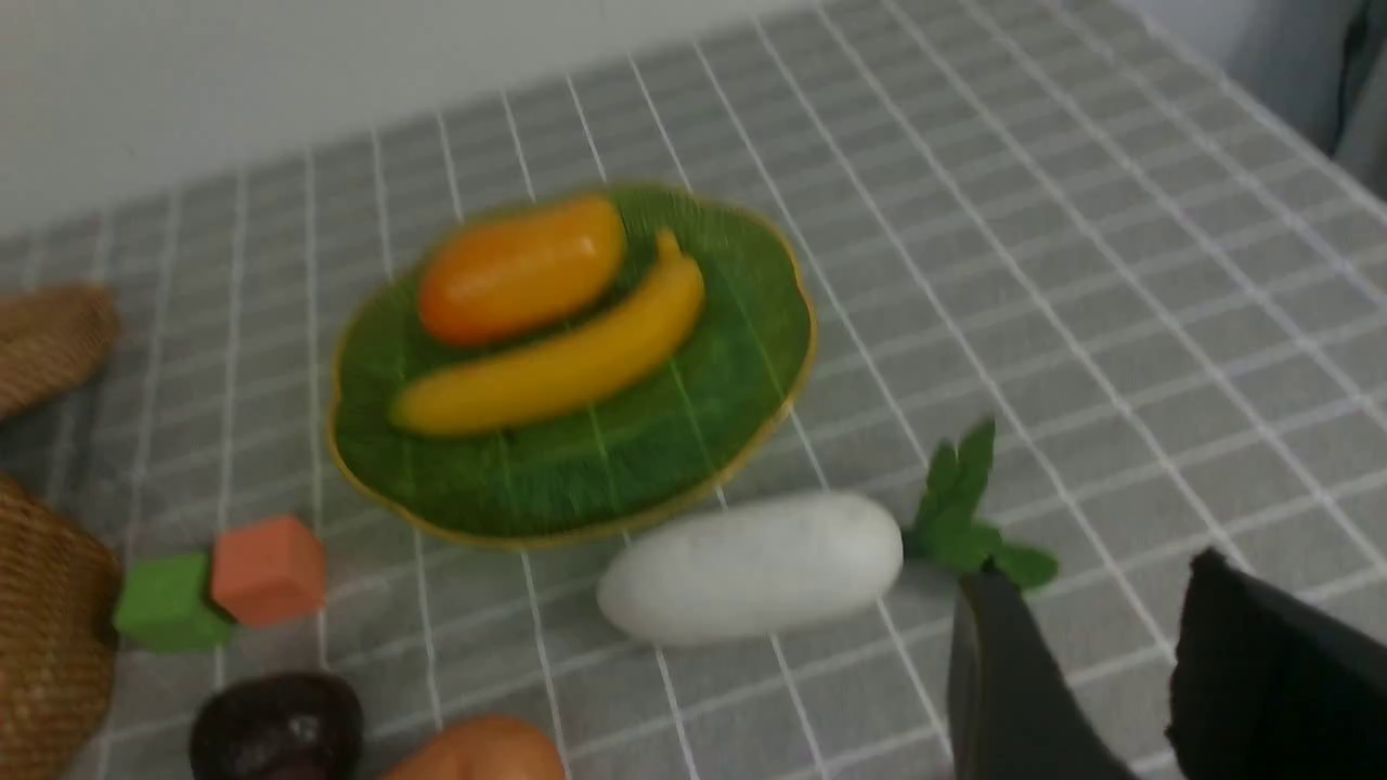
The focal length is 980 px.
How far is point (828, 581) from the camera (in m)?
0.38
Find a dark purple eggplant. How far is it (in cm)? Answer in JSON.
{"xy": [276, 729], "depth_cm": 36.8}
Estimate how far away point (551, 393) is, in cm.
49.1
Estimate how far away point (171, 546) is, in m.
0.50
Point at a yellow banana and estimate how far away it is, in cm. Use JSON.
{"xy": [542, 380], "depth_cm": 48.7}
